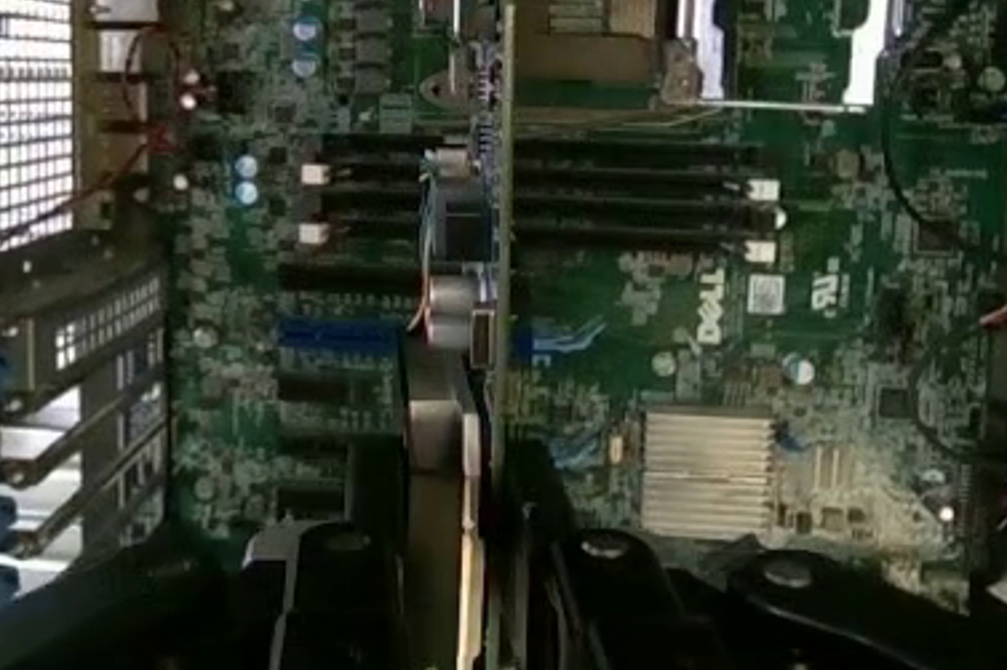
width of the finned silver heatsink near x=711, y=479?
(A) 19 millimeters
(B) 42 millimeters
B

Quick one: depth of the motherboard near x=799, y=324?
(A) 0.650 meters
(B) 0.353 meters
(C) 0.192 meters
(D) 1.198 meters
B

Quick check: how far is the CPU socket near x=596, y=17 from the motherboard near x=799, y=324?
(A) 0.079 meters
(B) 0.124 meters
B

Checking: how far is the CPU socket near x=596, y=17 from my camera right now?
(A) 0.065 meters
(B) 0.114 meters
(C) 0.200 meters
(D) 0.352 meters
D

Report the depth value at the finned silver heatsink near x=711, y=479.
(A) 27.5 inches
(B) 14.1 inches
B

